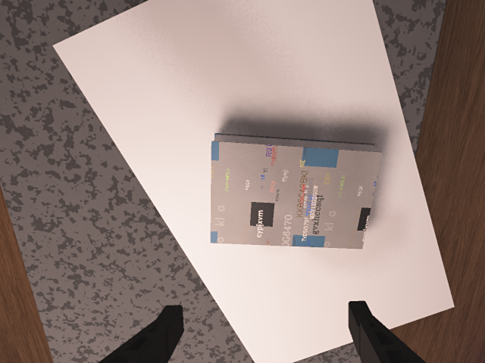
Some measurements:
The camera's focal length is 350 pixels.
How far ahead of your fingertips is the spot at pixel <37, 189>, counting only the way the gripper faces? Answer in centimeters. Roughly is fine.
about 29 centimeters
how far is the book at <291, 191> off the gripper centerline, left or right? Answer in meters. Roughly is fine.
0.02 meters to the right
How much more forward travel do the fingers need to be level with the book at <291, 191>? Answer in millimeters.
about 273 millimeters
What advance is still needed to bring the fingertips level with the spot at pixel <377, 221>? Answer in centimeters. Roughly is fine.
about 33 centimeters
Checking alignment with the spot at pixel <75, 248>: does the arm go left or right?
left
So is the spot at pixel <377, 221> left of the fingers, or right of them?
right
